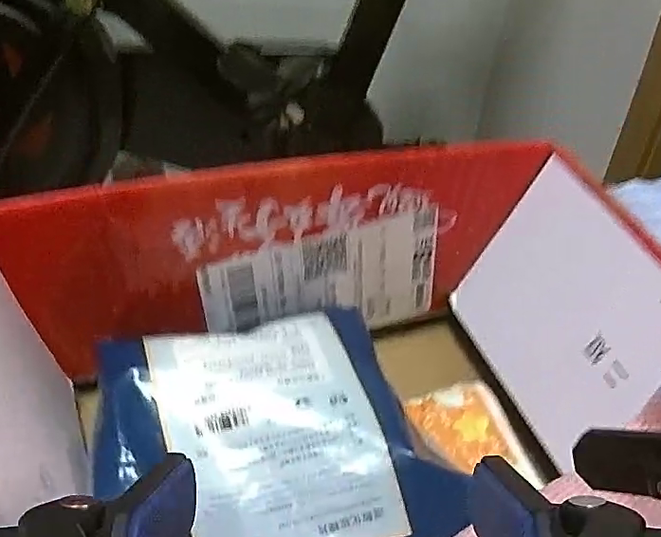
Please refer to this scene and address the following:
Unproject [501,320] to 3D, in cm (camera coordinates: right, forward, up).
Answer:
(9.4, 38.4, -2.8)

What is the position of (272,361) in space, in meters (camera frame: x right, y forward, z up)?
(-0.026, 0.319, -0.042)

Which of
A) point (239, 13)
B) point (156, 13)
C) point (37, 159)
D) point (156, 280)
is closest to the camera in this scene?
point (156, 280)

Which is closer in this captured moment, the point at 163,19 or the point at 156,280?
the point at 156,280

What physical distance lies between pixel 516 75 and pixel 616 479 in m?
1.132

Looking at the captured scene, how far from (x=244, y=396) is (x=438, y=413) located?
104mm

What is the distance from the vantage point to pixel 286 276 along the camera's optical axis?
36.0 cm

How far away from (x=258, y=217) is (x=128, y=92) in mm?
785

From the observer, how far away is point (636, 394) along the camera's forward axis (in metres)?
0.310

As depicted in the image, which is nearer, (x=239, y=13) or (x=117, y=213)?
(x=117, y=213)

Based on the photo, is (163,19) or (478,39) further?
(478,39)

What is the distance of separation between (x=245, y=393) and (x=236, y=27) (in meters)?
1.031

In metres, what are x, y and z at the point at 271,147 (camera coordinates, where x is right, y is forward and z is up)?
(-0.091, 1.086, 0.187)

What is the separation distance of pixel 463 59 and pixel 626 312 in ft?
3.477

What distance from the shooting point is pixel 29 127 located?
3.289 ft

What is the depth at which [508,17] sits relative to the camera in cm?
121.9

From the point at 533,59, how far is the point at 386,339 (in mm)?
877

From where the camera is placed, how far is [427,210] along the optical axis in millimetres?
369

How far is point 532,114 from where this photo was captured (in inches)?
45.31

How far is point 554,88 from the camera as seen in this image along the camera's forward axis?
106.3cm

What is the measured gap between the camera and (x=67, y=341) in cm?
33.3

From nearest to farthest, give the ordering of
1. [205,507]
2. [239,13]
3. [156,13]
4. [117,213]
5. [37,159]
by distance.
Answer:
[205,507] → [117,213] → [156,13] → [37,159] → [239,13]

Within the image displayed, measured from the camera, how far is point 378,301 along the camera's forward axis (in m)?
0.396
